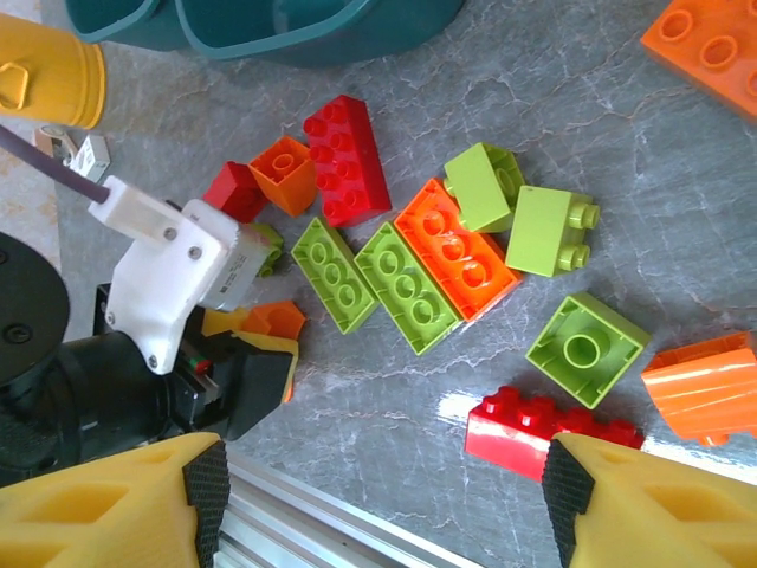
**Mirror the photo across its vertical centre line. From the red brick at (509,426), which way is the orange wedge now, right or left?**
left

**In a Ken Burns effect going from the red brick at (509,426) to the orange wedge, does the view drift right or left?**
right

